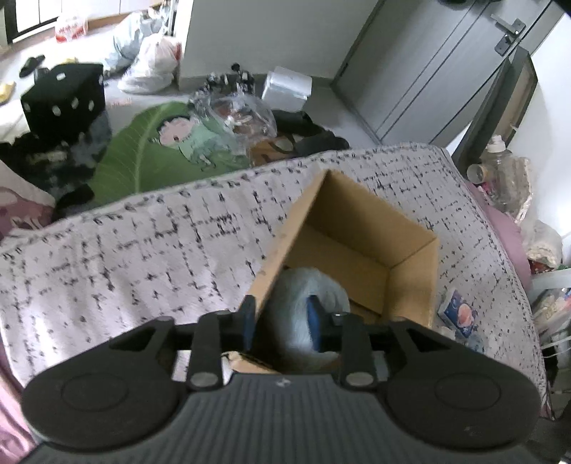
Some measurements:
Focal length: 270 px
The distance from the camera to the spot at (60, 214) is 0.62 m.
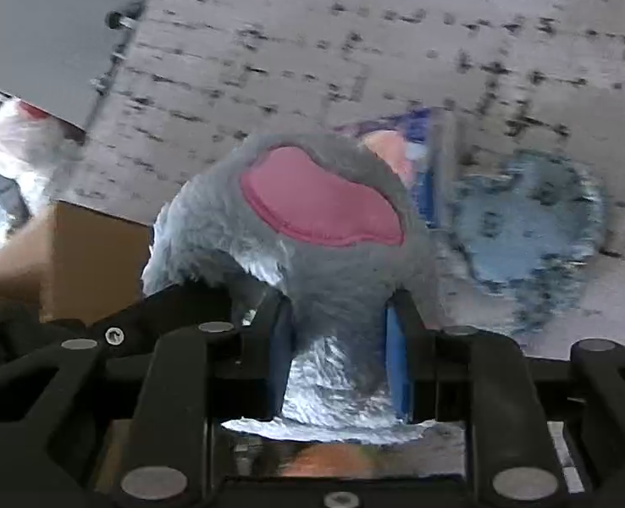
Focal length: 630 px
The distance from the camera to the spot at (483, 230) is 0.23 m.
